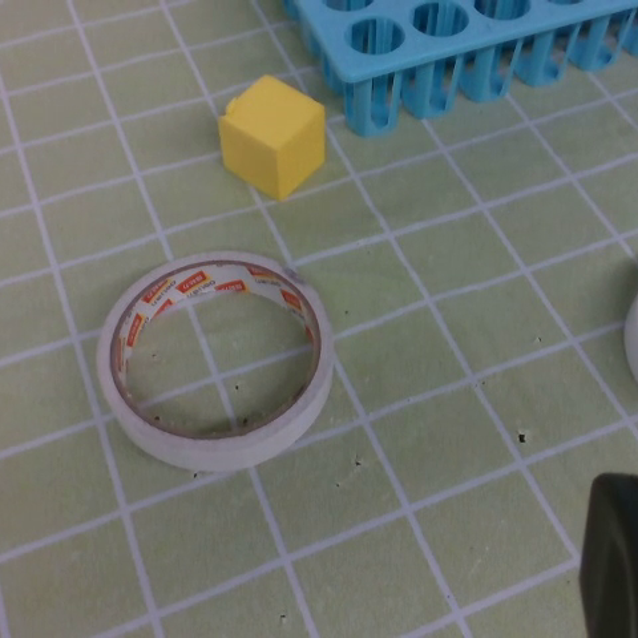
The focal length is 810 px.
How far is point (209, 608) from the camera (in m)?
0.30
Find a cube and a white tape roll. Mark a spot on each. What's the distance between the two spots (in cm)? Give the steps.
Cube: at (274, 125), depth ≈ 39.3 cm
White tape roll: at (209, 273), depth ≈ 37.1 cm
Gap in the image plane ≈ 7.8 cm
Depth gap = 39.3 - 37.1 = 2.2 cm
Straight-line distance = sqrt(gap in the image plane^2 + depth gap^2) = sqrt(7.8^2 + 2.2^2) = 8.1 cm
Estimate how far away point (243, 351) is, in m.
0.36
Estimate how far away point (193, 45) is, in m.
0.49
